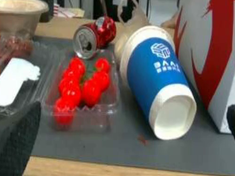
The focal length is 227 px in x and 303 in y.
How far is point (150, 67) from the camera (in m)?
0.298
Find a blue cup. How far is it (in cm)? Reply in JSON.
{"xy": [159, 81], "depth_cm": 28.0}
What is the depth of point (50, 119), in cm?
29.3
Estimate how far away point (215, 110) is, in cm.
31.7
